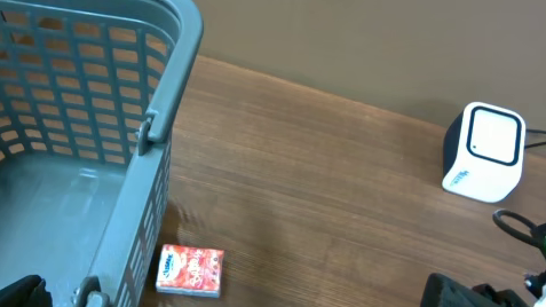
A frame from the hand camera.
**To end up at the small red box @ column 191, row 265, should the grey plastic lattice basket @ column 33, row 54 be nudged left or right?
a) left b) right**
b

**Which way in the image, up or down, should the robot move the grey plastic lattice basket @ column 33, row 54 to put it at the small red box @ column 191, row 265?
a) down b) up**
a

**Is the small red box @ column 191, row 265 over 10 cm across?
a) Yes b) No**
b

